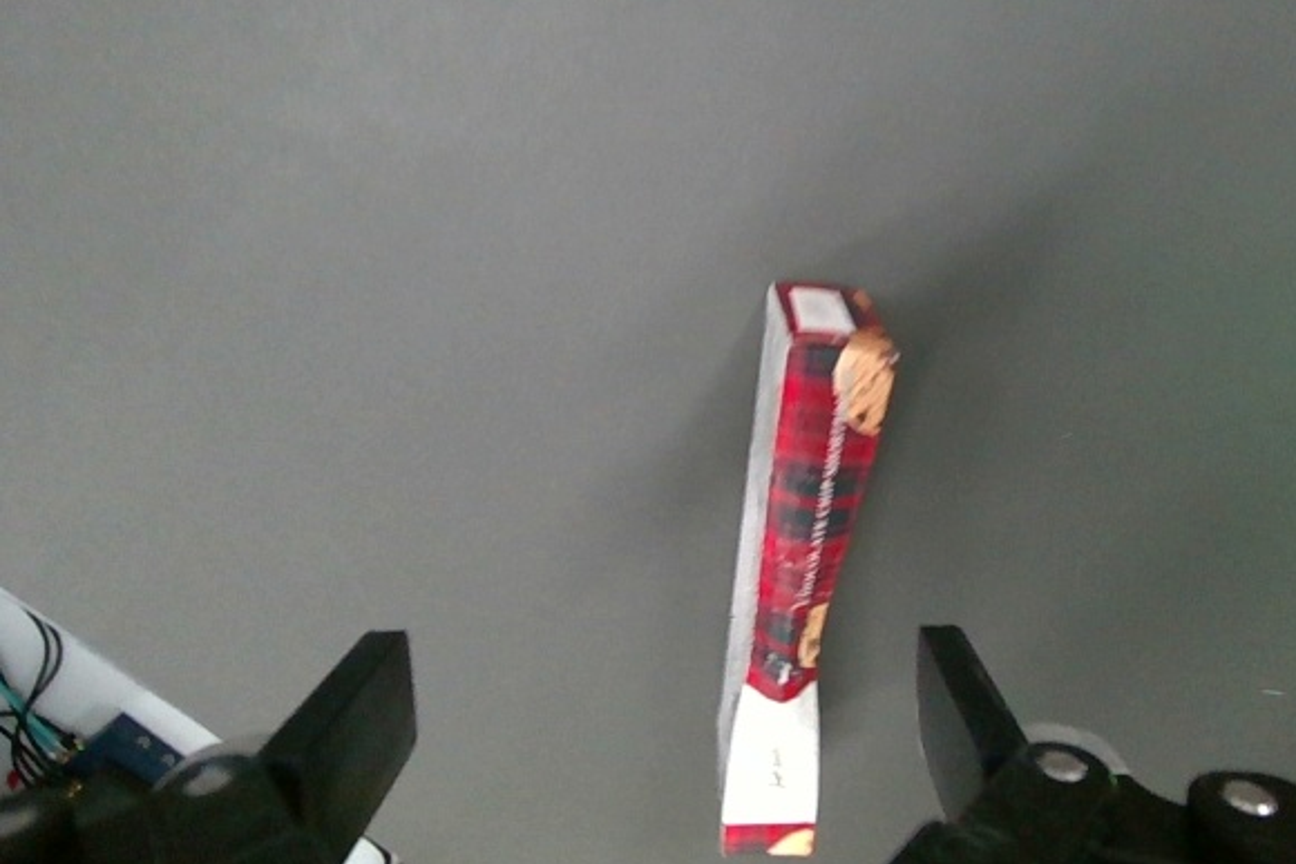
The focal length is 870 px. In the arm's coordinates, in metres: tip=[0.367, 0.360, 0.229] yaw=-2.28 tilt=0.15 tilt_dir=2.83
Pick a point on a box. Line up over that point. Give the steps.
Box: at (810, 545)
Where the gripper would land: (660, 317)
Error right in the picture ≈ 0.055 m
Error up in the picture ≈ -0.069 m
Picture right, in the arm's axes = (cos(yaw), sin(yaw)) = (cos(-2.28), sin(-2.28)) = (-0.651, -0.759)
Picture up, in the arm's axes = (-sin(yaw), cos(yaw)) = (0.759, -0.651)
Move = error right · picture right + error up · picture up = 0.055 · (-0.651, -0.759) + (-0.069) · (0.759, -0.651) = (-0.088, 0.003) m
Target = tip + move = (0.367, 0.360) + (-0.088, 0.003) = (0.279, 0.363) m
Length of the move = √((-0.088)² + 0.003²) = 0.088 m
Lined up before moving (within 0.02 m)? 0.088 ≥ 0.02, so no
